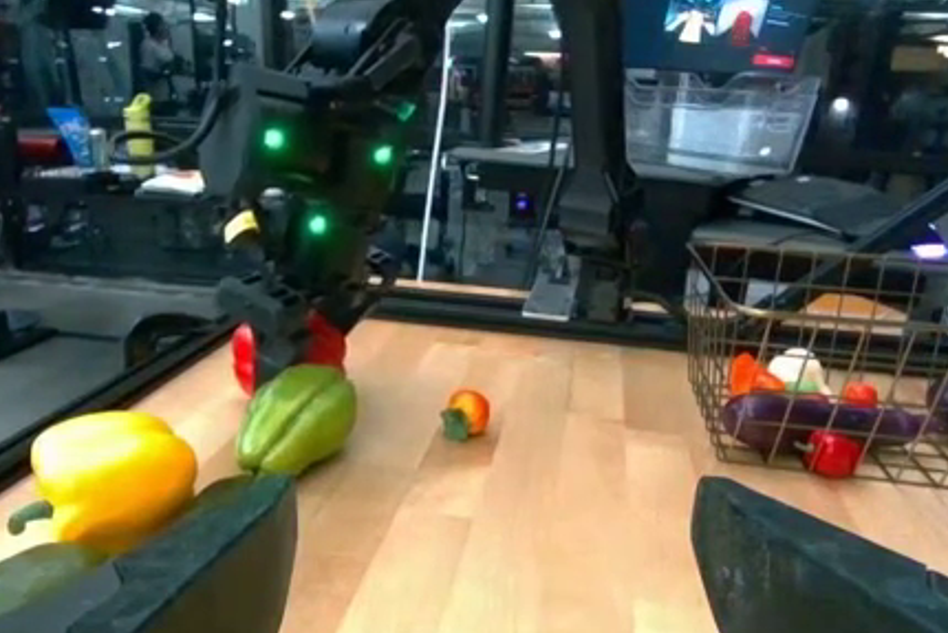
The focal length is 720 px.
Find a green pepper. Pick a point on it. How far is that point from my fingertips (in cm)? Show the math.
Where the fingertips would meet: at (505, 505), depth ≈ 11.0 cm
Green pepper: at (303, 413), depth ≈ 46.4 cm
Forward = object depth - fingertip depth = 46.4 - 11.0 = 35.4 cm
Right of the fingertips ≈ -9.8 cm
Down from the fingertips ≈ 0.2 cm
Straight-line distance = √(forward² + right² + down²) = √(35.4² + (-9.8)² + 0.2²) = 36.7 cm
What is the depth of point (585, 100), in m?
0.641
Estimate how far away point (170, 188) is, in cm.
210.0
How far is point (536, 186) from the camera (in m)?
1.189
